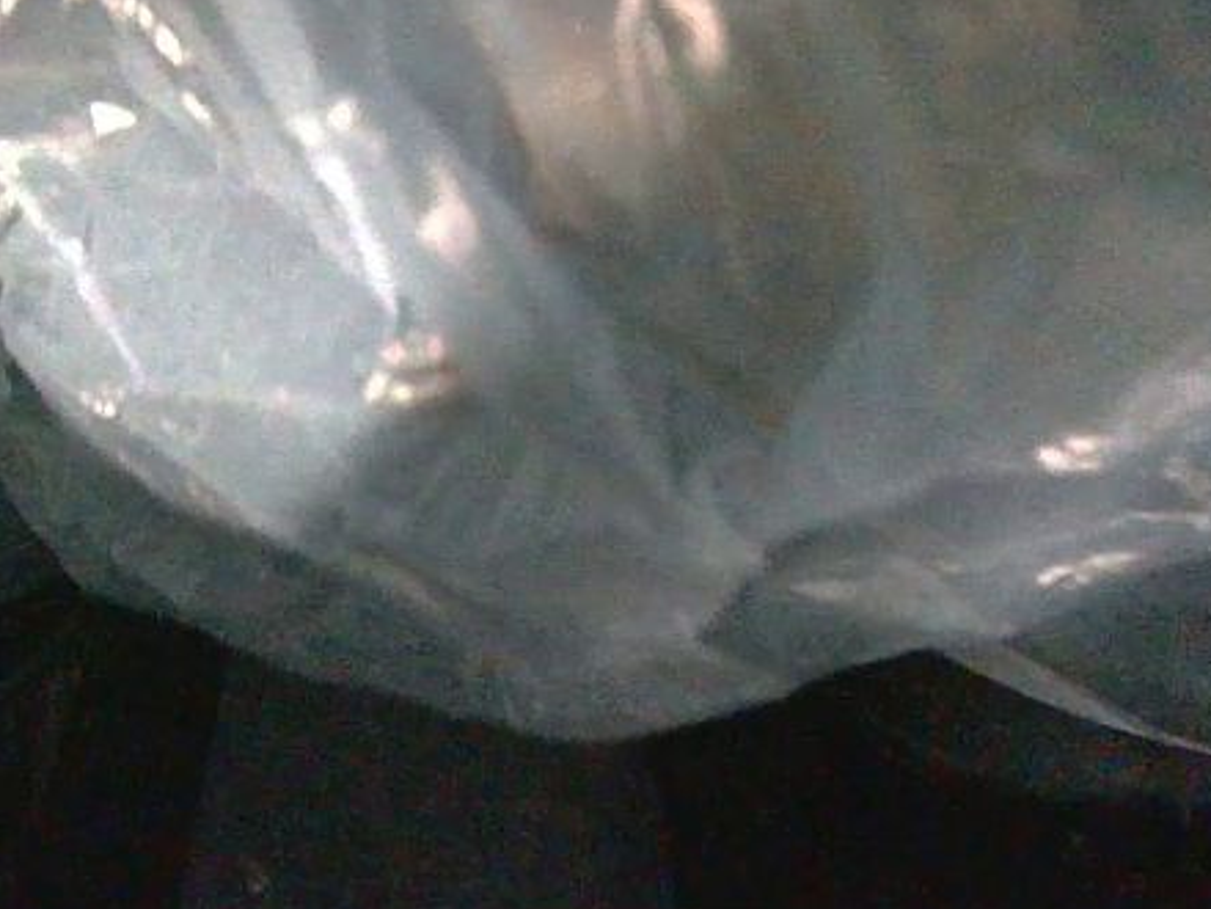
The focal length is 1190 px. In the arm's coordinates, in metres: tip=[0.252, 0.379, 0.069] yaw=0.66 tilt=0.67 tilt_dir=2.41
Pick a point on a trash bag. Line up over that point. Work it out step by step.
Trash bag: at (689, 185)
Spot straight below the gripper: (428, 497)
Offset right in the picture ≈ 0.026 m
Offset up in the picture ≈ 0.045 m
Picture right, in the arm's axes = (cos(yaw), sin(yaw)) = (cos(0.66), sin(0.66)) = (0.790, 0.613)
Picture up, in the arm's axes = (-sin(yaw), cos(yaw)) = (-0.613, 0.790)
Move = offset right × picture right + offset up × picture up = 0.026 × (0.790, 0.613) + 0.045 × (-0.613, 0.790) = (-0.007, 0.051) m
Goal = tip + move = (0.252, 0.379) + (-0.007, 0.051) = (0.245, 0.430) m
Distance to move = √((-0.007)² + 0.051²) = 0.051 m
Lined up before moving (within 0.02 m)? 0.051 ≥ 0.02, so no
